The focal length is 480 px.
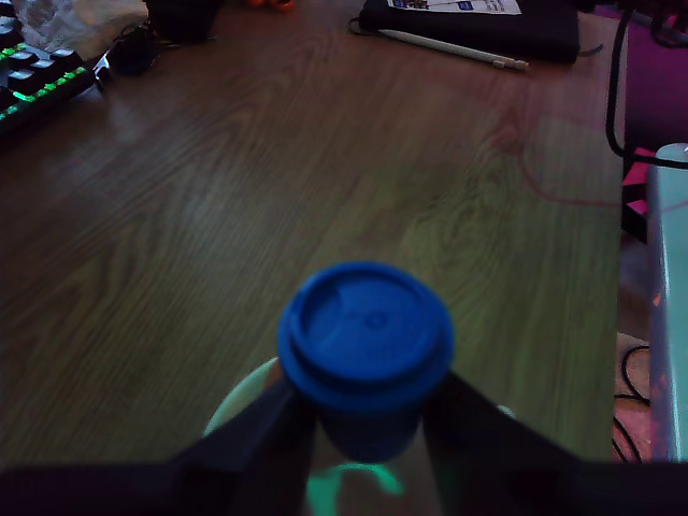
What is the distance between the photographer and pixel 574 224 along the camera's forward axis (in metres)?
0.319

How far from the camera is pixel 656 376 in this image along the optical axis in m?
0.270

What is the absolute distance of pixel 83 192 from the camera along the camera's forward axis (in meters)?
0.315

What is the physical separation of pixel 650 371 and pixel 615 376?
4.5cm

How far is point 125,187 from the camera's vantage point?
0.320 m

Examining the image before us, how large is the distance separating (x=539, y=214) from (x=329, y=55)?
0.820 ft

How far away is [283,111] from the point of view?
15.27 inches

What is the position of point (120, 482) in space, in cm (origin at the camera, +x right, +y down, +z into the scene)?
(-2.5, 2.5, 5.5)

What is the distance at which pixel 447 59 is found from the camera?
1.497 ft

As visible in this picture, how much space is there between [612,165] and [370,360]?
346 millimetres

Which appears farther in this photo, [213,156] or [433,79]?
[433,79]

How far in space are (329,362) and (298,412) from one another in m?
0.019

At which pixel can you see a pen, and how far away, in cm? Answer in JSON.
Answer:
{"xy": [454, 49], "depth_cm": 45.9}

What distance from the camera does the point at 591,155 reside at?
0.369 metres

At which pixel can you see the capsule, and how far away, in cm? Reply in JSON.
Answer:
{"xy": [364, 342], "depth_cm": 9.3}

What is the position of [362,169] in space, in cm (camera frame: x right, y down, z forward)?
(1.1, -6.6, 34.6)

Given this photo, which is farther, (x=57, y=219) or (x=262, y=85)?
(x=262, y=85)

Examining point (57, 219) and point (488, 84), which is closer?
point (57, 219)

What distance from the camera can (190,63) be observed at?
426 mm
